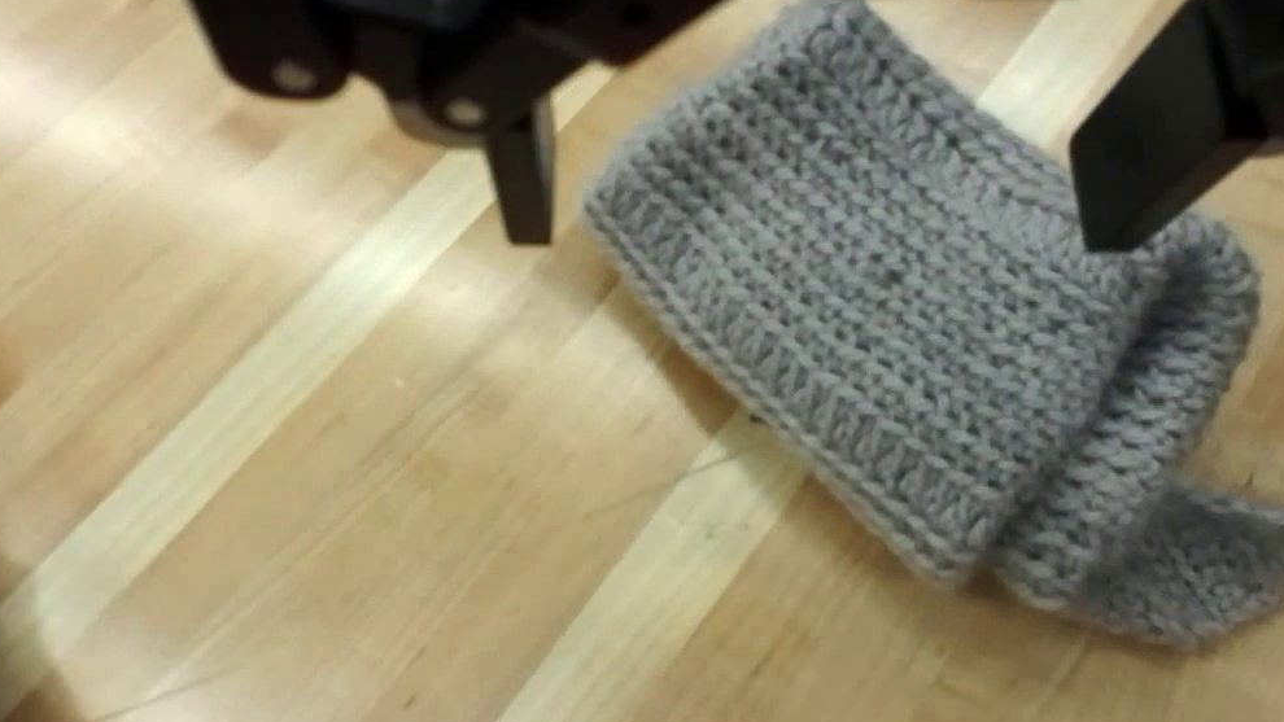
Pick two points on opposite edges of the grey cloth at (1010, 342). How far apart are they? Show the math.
Real size ≈ 17.3 cm
Edges: (728, 68), (1277, 601)
Size in the image = √((1277 − 728)² + (601 − 68)²) = 765 px
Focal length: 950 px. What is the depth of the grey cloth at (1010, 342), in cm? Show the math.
Depth = focal length × real size ÷ size in the image = 950 × 17.3 ÷ 765 = 21.5 cm
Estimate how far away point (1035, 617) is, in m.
0.219
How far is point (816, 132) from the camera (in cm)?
23.4
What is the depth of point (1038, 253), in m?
0.218
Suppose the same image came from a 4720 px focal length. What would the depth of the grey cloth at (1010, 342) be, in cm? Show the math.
Depth = focal length × real size ÷ size in the image = 4720 × 17.3 ÷ 765 = 106.7 cm
